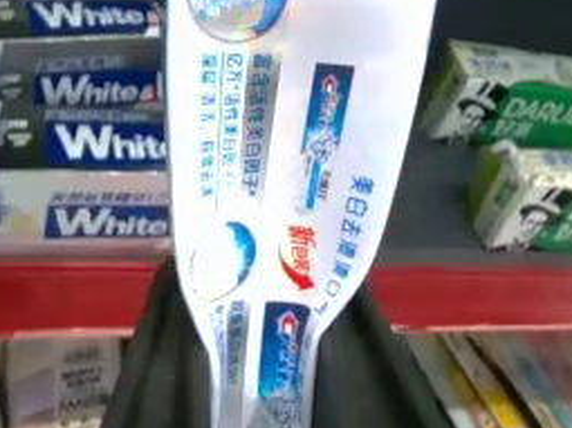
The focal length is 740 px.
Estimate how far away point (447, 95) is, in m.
0.467
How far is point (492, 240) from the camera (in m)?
0.422
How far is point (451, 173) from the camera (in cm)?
46.3
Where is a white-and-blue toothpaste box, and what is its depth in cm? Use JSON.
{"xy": [10, 178], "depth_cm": 30.7}
